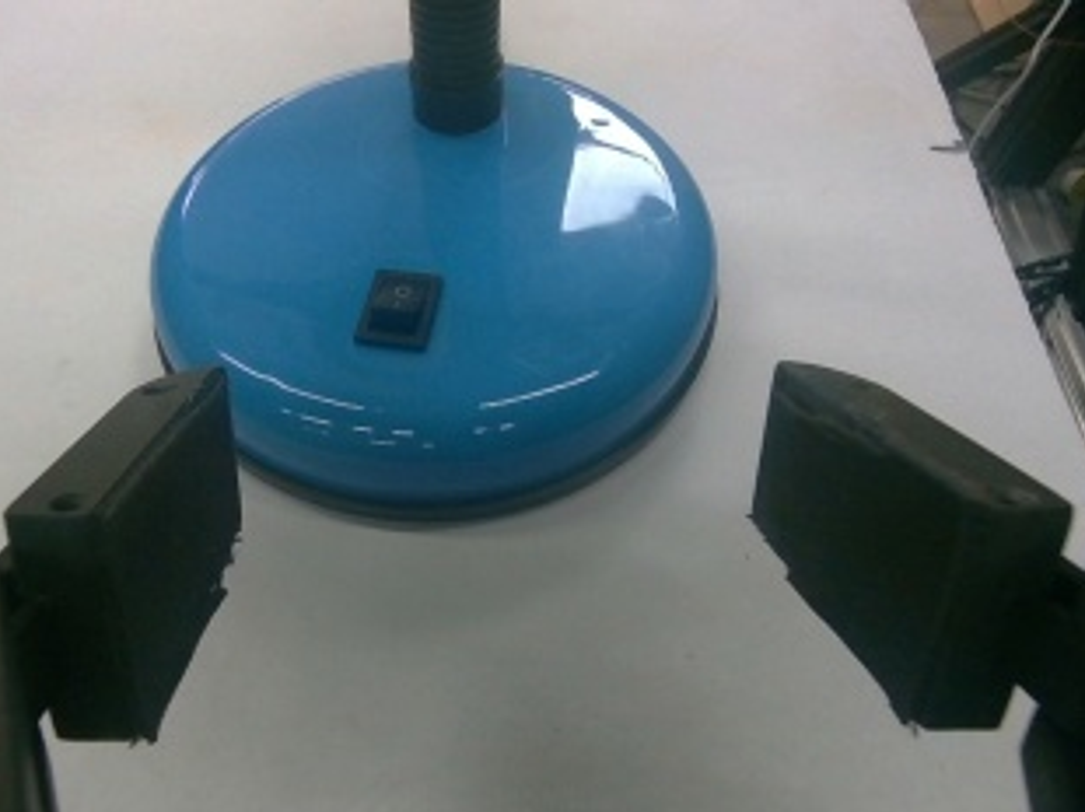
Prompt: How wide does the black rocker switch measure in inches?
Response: Roughly 0.6 in.

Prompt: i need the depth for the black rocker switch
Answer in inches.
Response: Roughly 6.5 in.

